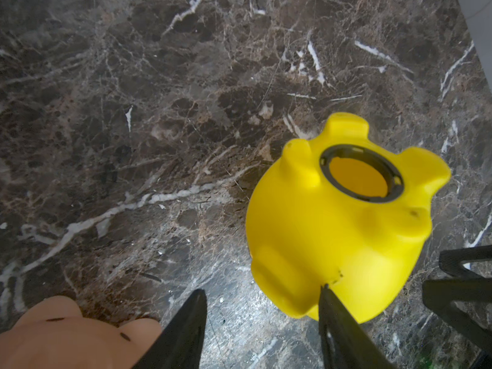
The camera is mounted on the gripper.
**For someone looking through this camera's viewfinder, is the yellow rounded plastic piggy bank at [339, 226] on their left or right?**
Right.

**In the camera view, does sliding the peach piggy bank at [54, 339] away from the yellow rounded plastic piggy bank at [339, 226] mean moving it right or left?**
Left.

